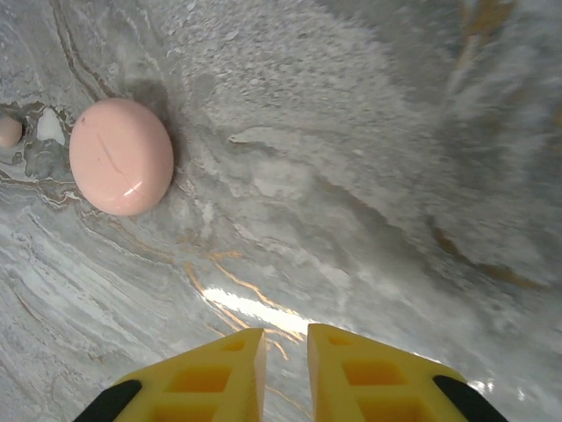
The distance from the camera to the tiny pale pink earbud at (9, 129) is 18.2 centimeters.
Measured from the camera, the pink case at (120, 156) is 13.5 centimeters away.
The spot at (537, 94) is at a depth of 9.9 centimeters.
